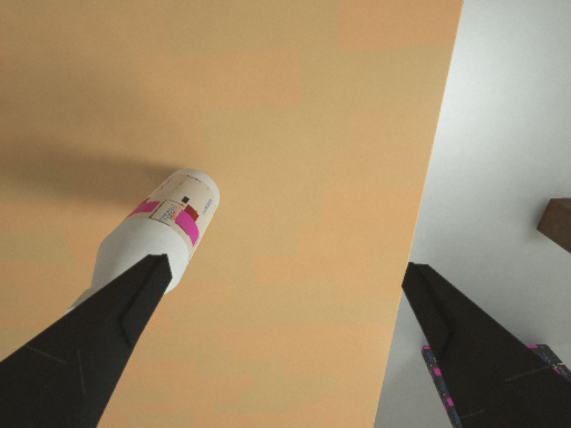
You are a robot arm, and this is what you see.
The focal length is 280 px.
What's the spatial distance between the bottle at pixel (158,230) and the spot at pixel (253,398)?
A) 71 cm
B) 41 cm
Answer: B
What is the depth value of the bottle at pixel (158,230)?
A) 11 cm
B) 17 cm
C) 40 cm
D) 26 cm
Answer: B
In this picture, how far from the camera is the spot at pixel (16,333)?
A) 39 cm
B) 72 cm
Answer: A
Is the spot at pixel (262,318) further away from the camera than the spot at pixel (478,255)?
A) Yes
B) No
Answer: B
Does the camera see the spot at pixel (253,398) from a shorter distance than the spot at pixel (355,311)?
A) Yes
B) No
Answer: B
